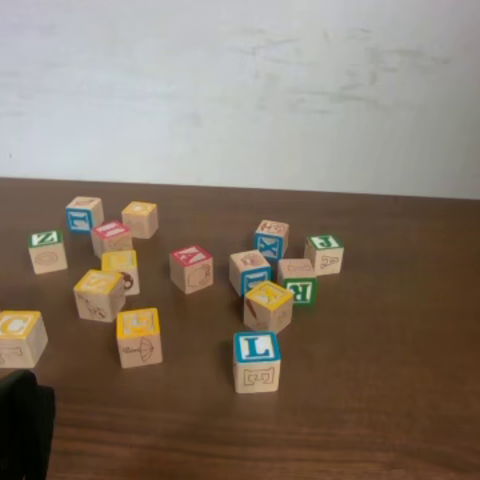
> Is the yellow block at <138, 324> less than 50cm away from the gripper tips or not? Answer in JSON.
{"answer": true}
